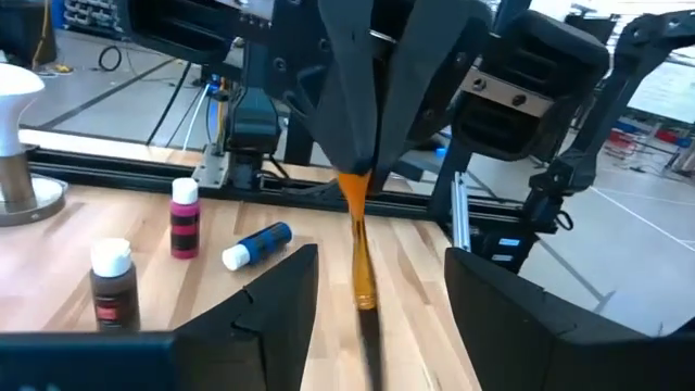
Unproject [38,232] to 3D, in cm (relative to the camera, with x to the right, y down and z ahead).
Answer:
(-37.7, 4.1, 42.1)

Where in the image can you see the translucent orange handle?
[361, 244]

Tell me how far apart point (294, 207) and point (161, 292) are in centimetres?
26.3

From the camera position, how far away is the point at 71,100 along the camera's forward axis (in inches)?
112.72

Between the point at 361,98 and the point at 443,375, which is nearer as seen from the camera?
the point at 361,98

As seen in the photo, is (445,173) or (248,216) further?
(445,173)

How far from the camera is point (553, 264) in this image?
7.687 ft

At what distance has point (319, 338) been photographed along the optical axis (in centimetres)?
37.8

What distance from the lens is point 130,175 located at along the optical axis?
1.800 feet

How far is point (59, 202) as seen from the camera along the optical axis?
18.16 inches

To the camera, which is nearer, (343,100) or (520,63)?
(343,100)

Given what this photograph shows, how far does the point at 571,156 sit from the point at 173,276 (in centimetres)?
69.7

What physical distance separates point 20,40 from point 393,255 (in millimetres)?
4265

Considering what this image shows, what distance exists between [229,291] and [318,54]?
1.143ft

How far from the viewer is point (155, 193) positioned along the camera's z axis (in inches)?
21.62

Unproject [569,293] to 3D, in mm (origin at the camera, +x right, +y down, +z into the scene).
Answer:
(1304, 565, 2077)

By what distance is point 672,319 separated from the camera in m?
2.049

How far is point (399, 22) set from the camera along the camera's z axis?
0.437ft
